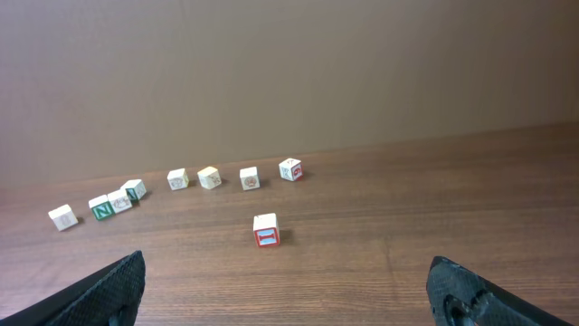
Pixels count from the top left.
Operator: Quick check: fingertips to the red-faced cube located at (290, 167), along the approach axis, how far?
A. 15.6 inches
B. 8.6 inches
C. 28.1 inches
Robot: A.
Operator: How far do I shift left or right to line up with the red-faced cube located at (290, 167) in inches?
Robot: Right by 0.2 inches
